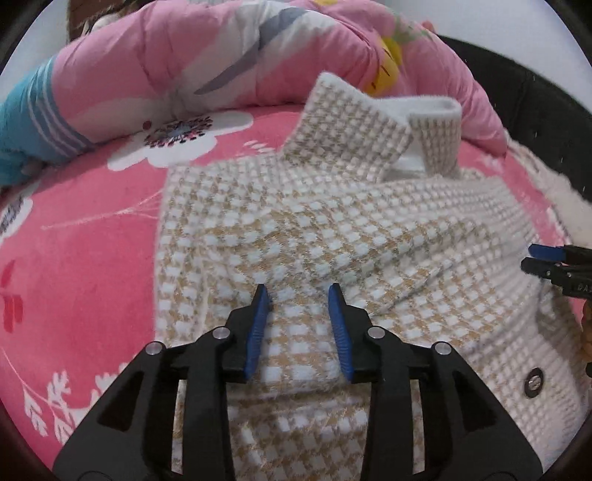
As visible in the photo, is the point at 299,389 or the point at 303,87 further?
the point at 303,87

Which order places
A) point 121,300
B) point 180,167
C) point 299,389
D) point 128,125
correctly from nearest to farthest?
point 299,389
point 121,300
point 180,167
point 128,125

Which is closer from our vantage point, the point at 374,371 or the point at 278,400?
the point at 374,371

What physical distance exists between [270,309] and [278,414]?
5.6cm

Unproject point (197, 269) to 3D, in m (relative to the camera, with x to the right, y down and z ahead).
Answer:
(-0.058, 0.020, 0.122)

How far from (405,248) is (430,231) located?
2.5 centimetres

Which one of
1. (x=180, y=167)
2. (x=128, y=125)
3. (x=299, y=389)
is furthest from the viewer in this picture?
(x=128, y=125)

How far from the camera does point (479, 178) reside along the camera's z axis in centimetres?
24.9

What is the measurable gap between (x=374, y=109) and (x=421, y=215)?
0.137 m

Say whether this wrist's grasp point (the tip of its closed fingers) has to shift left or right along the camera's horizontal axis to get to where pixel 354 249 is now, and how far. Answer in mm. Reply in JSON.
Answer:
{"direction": "right", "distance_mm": 33}

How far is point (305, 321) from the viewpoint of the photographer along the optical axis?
11.0 centimetres

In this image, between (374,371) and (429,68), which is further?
(429,68)

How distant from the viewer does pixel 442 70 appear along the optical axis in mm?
323

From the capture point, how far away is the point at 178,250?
0.408 ft

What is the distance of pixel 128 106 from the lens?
25.6 centimetres

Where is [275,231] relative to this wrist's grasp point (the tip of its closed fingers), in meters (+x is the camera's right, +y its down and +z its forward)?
(-0.013, -0.037, 0.003)

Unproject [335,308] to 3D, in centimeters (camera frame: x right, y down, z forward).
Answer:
(1.8, 3.4, 10.1)

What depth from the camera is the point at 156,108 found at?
0.992 ft

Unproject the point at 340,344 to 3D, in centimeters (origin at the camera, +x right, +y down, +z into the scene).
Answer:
(1.7, 4.5, 8.4)

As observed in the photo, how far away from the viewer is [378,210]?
151 millimetres

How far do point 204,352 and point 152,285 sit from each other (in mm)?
96

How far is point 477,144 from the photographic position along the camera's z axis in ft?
1.392

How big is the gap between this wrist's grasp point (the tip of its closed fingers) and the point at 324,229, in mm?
42

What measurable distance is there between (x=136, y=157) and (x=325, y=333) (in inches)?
13.56

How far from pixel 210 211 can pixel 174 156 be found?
7.21 inches

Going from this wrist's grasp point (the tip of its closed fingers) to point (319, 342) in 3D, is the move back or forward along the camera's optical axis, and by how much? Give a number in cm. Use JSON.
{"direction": "back", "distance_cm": 2.9}

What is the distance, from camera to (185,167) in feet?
0.534
